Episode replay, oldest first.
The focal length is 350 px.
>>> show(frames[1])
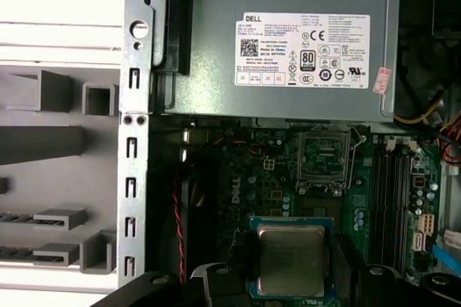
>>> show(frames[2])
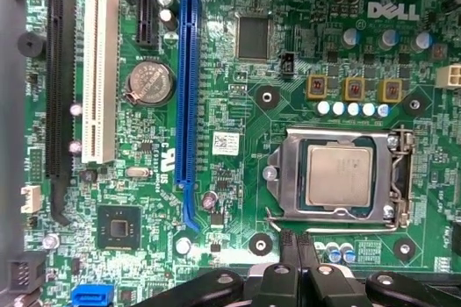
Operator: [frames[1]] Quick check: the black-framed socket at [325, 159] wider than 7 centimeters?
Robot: No
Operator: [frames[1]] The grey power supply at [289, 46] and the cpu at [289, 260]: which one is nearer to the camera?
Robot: The cpu
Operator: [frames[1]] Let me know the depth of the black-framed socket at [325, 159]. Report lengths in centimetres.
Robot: About 34.4 centimeters
